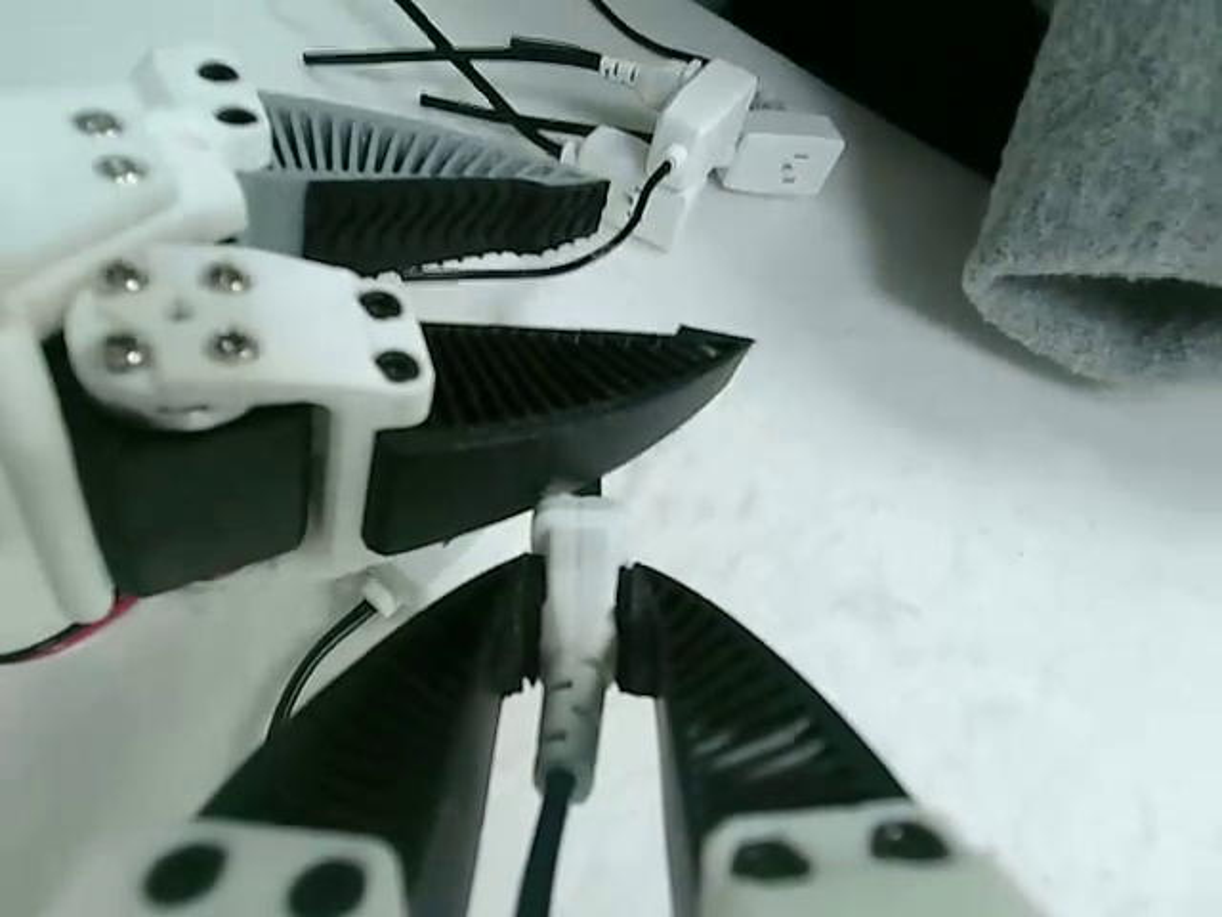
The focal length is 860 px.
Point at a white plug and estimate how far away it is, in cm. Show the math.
Location: (787, 153)
Opposite edges: (777, 194), (785, 112)
Span in the image = √((785 − 777)² + (194 − 112)²) = 82 px
True span ≈ 3.6 cm
Depth = focal length × true span / span in the image = 860 × 3.6 / 82 = 37.8 cm
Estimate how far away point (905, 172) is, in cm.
42.7
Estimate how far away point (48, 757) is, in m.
0.213
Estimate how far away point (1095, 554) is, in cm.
31.8
